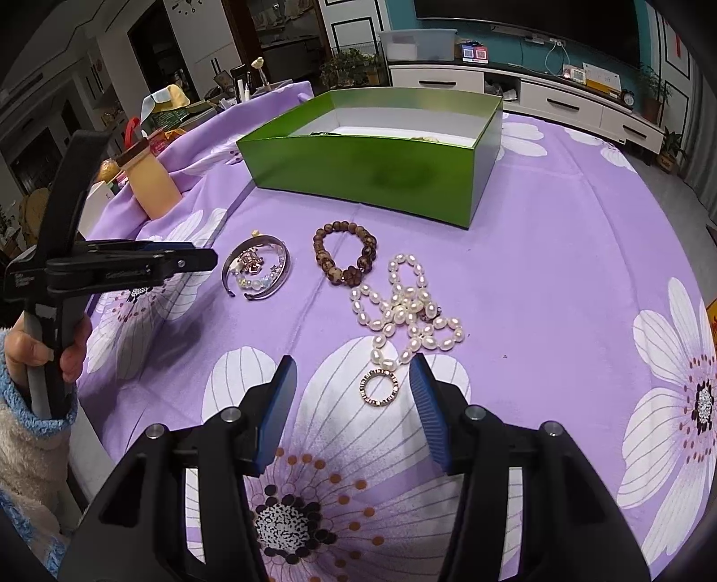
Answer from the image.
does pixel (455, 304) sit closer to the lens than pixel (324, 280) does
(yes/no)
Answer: Yes
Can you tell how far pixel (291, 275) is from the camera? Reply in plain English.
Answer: The depth is 22.0 cm.
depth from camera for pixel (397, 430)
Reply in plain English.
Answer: The camera is 13.5 cm from pixel (397, 430).
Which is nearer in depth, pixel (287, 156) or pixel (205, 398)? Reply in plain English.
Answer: Pretty sure it's pixel (205, 398).
